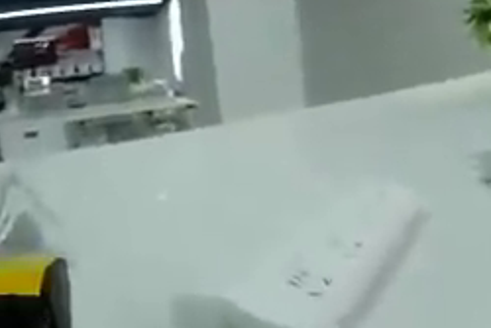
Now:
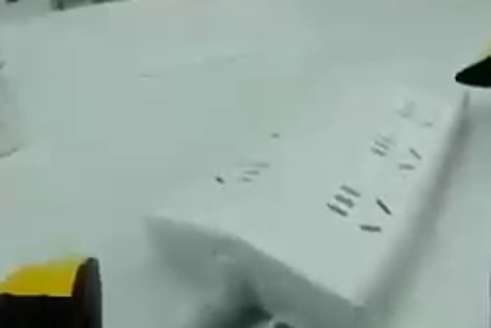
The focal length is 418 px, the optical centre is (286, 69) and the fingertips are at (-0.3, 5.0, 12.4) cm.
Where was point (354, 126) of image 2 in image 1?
[334, 223]
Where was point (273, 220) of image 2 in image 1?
[254, 290]
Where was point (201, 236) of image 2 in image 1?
[204, 302]
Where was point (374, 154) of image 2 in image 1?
[346, 240]
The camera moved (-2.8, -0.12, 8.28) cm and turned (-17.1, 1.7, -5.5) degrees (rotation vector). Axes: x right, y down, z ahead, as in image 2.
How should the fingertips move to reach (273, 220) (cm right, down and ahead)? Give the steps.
Same point in image 1: (254, 290)
Lens distortion: too large to triangulate
Depth ≈ 14.2 cm
Right of the camera ≈ -0.5 cm
Down from the camera ≈ 5.4 cm
Offset = (right, down, depth) − fingertips = (-0.5, 5.4, 14.2) − (-0.3, 5.0, 12.4) = (-0.2, 0.4, 1.8) cm
Between the fingers? no
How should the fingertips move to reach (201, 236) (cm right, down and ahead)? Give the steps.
Same point in image 1: (204, 302)
Lens distortion: too large to triangulate
Depth ≈ 13.6 cm
Right of the camera ≈ -3.0 cm
Down from the camera ≈ 5.8 cm
Offset = (right, down, depth) − fingertips = (-3.0, 5.8, 13.6) − (-0.3, 5.0, 12.4) = (-2.7, 0.8, 1.2) cm
Between the fingers? maybe
